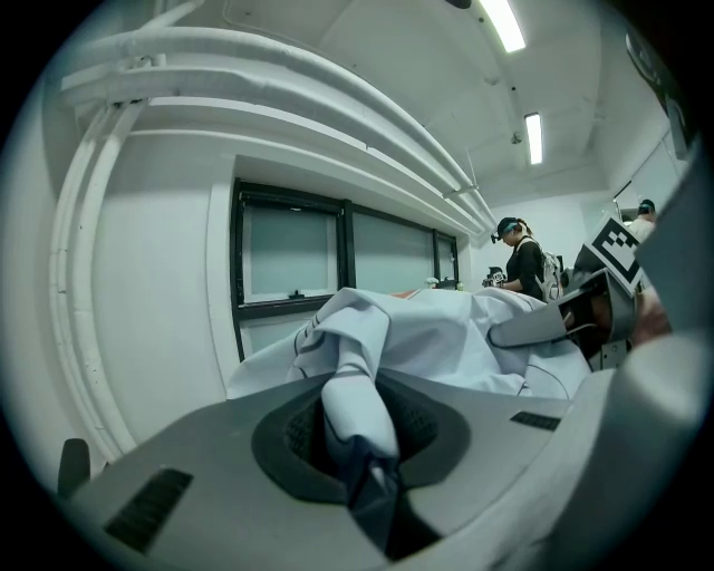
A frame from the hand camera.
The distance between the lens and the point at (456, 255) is 10 ft.
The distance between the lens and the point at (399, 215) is 6 ft.
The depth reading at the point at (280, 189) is 4 ft.
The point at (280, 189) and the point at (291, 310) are 3 ft apart.
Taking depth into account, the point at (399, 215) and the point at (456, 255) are 6 ft apart.
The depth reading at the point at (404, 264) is 7 ft.
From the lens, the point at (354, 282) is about 5 ft away.
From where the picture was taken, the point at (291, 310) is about 4 ft away.
